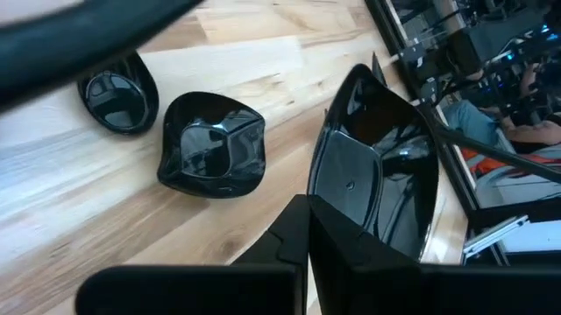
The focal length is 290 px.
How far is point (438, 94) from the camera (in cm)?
62.7
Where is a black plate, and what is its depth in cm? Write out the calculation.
Pixel: (213, 154)
Edges: (208, 197), (220, 95)
Size in pixels = sqrt((220 - 208)**2 + (197 - 95)**2) = 103 px
Physical size ~ 8.7 cm
Distance = focal length * physical size / size in pixels = 290 * 8.7 / 103 = 24.5 cm
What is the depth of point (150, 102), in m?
0.22
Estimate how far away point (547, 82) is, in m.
1.93
